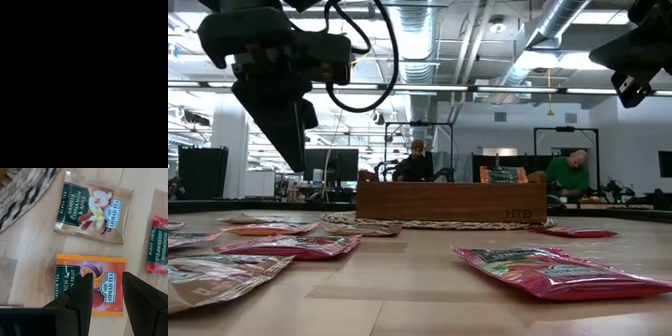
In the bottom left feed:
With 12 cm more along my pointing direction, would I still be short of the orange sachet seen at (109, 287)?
nope
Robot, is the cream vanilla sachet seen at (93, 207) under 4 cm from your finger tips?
nope
